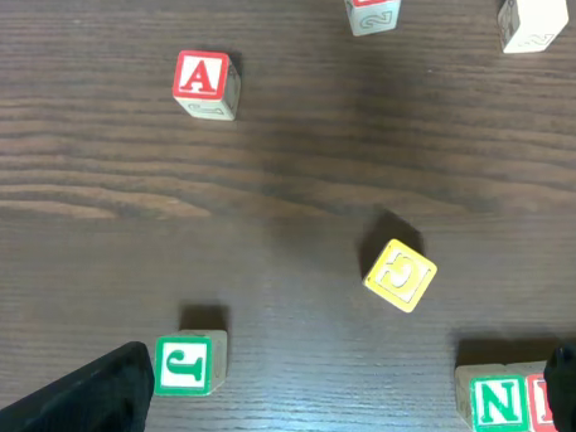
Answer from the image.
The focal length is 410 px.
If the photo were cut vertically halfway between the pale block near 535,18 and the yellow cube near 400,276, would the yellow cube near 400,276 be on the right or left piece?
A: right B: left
B: left
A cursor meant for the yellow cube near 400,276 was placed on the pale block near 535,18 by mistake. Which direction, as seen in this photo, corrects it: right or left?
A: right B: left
B: left
